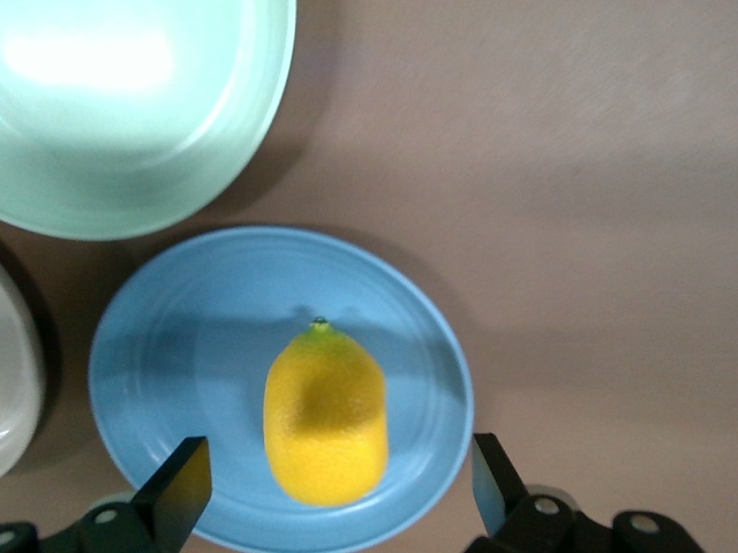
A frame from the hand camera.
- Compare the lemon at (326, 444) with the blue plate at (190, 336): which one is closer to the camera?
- The lemon.
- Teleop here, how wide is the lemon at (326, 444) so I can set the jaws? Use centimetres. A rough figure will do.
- 5 cm.
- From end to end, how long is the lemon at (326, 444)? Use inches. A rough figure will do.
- 3 in.
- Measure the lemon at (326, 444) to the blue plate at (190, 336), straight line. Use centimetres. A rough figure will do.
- 10 cm.
